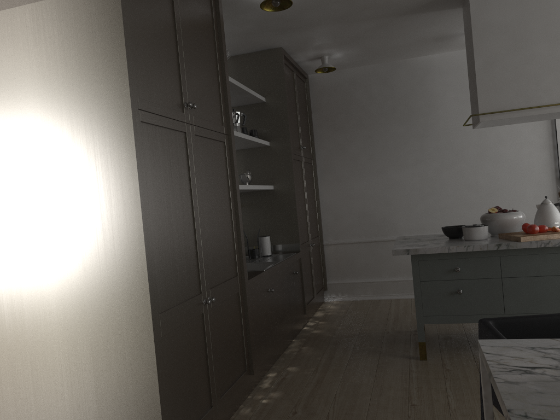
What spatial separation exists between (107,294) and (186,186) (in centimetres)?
61

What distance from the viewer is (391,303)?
4695mm

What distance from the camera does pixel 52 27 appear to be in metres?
1.85

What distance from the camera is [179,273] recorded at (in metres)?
2.08

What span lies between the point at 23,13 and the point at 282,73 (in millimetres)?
2439

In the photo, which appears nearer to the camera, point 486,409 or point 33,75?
point 486,409

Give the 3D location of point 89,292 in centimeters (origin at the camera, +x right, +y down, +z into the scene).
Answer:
(-73, 32, 185)

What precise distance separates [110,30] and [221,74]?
39.4 inches

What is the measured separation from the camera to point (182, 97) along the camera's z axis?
224cm

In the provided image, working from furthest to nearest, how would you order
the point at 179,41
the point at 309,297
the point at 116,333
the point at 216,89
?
the point at 309,297 > the point at 216,89 > the point at 179,41 > the point at 116,333

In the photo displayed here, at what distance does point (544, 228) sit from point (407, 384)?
1240 millimetres

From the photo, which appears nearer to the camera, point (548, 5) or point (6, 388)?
point (6, 388)

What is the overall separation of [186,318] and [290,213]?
2119 millimetres

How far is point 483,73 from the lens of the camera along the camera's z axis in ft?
10.3

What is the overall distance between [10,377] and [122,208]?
0.87m

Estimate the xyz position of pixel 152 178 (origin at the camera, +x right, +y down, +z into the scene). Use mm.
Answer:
(-507, -125, 1933)

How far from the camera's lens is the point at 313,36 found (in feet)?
12.7

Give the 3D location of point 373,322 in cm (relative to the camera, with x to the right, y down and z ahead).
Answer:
(78, 95, 406)

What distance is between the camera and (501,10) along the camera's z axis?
122 inches

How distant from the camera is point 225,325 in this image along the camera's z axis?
2501 mm

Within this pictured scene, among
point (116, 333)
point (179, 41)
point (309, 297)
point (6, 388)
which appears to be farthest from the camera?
point (309, 297)

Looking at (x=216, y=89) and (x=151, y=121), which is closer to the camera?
(x=151, y=121)

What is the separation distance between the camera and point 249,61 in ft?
13.6
